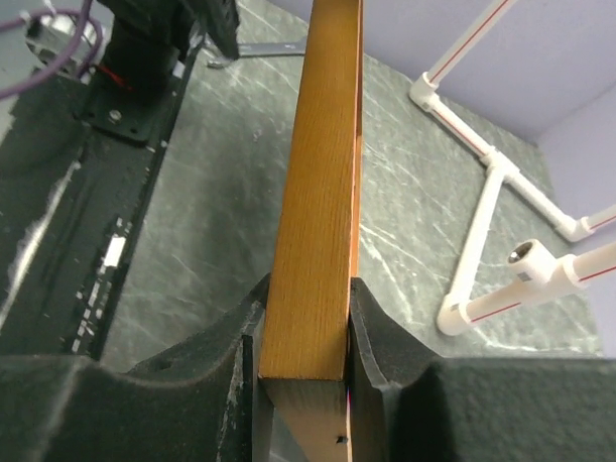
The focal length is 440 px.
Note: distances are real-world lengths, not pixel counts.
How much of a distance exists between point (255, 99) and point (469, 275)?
359mm

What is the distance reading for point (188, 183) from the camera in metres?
0.46

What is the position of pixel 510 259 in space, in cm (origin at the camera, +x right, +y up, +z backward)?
(19.7, -2.8, -41.3)

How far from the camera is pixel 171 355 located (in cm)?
8.4

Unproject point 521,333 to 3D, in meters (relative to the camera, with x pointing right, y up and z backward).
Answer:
(0.300, -0.144, -0.596)

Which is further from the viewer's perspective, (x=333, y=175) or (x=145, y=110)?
(x=145, y=110)

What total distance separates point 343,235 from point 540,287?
1.135ft

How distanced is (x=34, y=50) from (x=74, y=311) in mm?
265

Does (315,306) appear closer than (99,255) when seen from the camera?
Yes

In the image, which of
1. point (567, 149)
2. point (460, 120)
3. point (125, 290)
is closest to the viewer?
point (125, 290)

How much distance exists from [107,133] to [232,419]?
422mm

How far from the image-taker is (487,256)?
0.64 m

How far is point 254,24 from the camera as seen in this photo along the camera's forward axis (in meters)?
0.63

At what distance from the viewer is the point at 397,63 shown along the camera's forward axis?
785 mm

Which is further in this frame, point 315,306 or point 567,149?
point 567,149

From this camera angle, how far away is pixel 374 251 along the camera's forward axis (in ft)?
1.75

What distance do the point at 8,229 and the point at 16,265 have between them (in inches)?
1.24

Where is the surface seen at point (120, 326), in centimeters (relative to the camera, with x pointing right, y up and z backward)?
(-15.2, -7.8, -36.3)

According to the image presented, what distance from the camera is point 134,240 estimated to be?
1.318 feet

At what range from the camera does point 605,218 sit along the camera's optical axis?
2.345 ft

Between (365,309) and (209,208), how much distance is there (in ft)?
1.20

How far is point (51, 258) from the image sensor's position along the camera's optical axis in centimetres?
36.0

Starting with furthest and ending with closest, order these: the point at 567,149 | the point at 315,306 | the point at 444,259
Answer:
1. the point at 567,149
2. the point at 444,259
3. the point at 315,306
